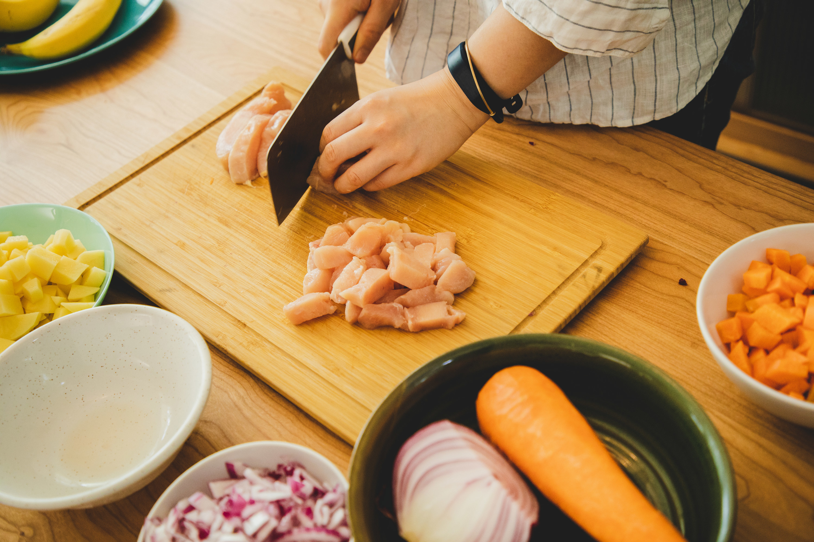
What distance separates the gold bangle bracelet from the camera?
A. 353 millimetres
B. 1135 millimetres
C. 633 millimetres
C. 633 millimetres

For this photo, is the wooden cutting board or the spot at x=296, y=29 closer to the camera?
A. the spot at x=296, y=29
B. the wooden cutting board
B. the wooden cutting board

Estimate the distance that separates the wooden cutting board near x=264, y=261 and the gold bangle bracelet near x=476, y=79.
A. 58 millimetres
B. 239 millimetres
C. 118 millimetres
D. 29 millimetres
B. 239 millimetres

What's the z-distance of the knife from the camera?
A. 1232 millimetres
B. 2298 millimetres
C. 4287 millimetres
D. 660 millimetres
D. 660 millimetres

